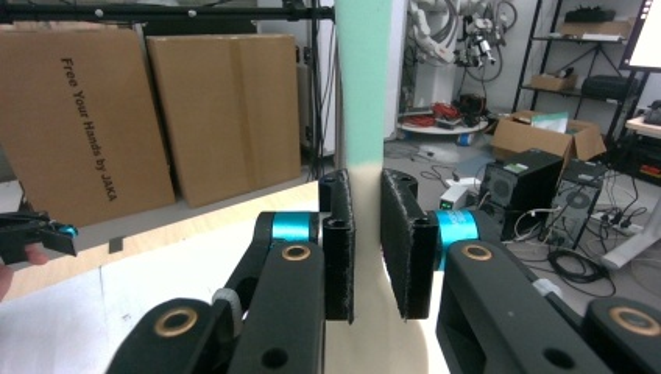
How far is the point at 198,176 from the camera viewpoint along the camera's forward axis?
193.4cm

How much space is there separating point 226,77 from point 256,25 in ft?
1.563

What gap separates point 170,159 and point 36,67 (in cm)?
71.4

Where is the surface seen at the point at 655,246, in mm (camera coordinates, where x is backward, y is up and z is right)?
(-1563, -281, 1509)

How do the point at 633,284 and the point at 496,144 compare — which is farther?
the point at 496,144

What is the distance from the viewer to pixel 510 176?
148.4 centimetres

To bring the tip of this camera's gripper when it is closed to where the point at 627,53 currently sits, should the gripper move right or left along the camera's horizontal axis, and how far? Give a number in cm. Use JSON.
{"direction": "right", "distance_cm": 109.9}

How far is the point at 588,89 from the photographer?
91.84 inches

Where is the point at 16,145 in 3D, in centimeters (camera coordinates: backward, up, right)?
(-150.6, 18.3, -140.3)

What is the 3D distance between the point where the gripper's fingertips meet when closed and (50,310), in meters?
0.520

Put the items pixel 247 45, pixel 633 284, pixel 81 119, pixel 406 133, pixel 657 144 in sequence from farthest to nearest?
1. pixel 406 133
2. pixel 657 144
3. pixel 247 45
4. pixel 81 119
5. pixel 633 284

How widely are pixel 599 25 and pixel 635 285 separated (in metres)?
1.884

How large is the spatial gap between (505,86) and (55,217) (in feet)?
11.140

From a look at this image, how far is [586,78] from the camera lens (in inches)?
93.04

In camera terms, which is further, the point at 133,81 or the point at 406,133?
the point at 406,133

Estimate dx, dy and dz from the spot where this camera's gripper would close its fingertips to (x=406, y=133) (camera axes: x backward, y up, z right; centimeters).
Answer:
(-292.8, 48.5, 67.2)

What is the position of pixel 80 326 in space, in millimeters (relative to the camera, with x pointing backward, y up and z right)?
(-415, -173, -308)

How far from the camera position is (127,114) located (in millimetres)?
1710

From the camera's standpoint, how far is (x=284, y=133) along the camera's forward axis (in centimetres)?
215.3

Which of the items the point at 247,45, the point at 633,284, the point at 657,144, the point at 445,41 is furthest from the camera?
the point at 445,41

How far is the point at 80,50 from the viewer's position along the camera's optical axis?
152.1 cm

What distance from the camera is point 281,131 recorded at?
2.137m

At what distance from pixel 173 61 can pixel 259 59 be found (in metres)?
0.455

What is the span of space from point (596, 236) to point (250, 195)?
1.873m

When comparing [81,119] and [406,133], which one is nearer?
[81,119]

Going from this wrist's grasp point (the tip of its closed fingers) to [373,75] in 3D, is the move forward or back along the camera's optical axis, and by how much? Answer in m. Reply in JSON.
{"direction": "back", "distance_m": 0.024}

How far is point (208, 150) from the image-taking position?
191.2cm
